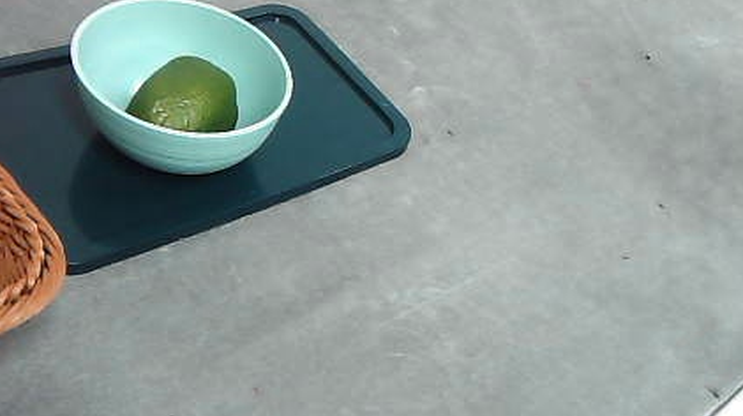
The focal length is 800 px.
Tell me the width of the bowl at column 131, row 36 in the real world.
The breadth of the bowl at column 131, row 36 is about 0.121 m.
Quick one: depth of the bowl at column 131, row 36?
From the viewpoint of this photo, the bowl at column 131, row 36 is 0.491 m away.
